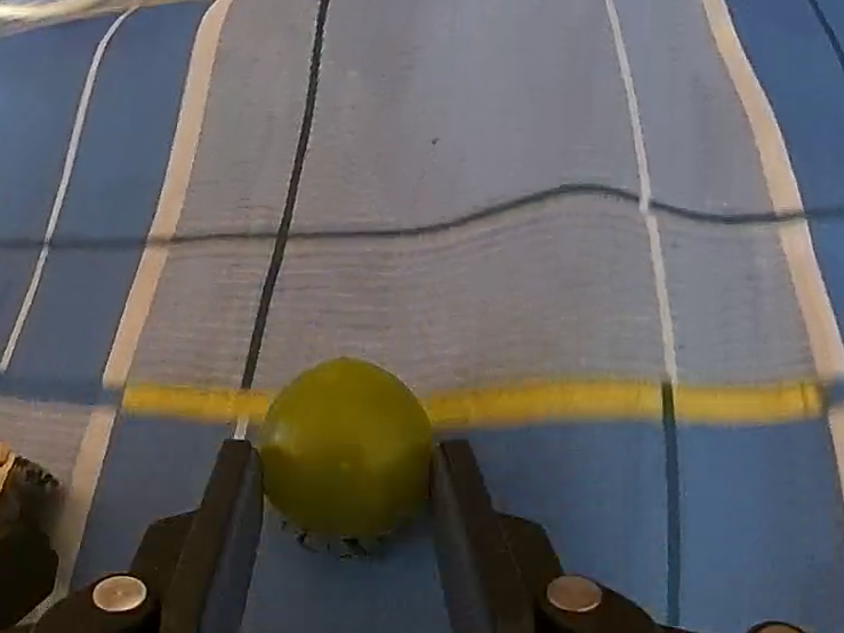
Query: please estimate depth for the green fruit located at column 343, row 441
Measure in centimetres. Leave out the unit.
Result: 12
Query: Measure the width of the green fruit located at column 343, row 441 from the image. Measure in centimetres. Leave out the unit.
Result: 3
